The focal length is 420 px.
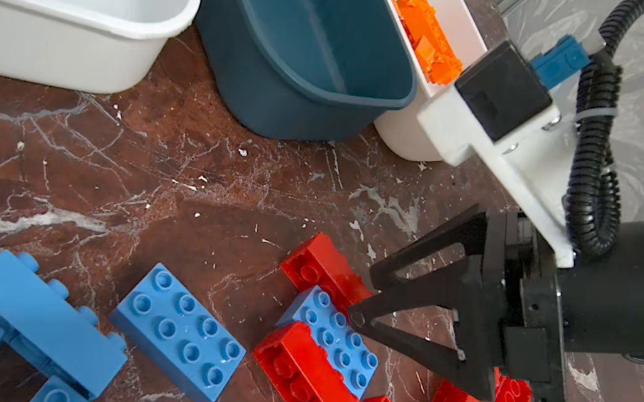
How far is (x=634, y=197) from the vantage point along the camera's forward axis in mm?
736

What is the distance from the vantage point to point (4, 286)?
0.471ft

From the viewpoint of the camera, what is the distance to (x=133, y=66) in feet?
0.740

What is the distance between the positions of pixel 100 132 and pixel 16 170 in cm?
5.2

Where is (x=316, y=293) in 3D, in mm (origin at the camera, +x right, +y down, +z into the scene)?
(-5, 55, 261)

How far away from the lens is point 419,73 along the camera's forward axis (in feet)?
1.218

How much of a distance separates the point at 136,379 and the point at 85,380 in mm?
43

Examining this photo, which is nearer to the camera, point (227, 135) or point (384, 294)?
point (384, 294)

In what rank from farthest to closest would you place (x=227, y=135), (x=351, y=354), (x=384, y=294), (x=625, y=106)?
(x=625, y=106) > (x=227, y=135) > (x=351, y=354) > (x=384, y=294)

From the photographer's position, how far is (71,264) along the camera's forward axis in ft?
0.629

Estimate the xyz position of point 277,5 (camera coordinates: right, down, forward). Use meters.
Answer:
(-0.043, -0.159, 0.396)

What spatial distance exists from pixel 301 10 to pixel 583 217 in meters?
0.315

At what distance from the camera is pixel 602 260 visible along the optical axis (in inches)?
7.92

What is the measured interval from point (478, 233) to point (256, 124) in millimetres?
156

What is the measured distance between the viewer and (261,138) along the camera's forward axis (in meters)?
0.319

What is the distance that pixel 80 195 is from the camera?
0.688 ft

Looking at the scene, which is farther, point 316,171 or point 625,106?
point 625,106
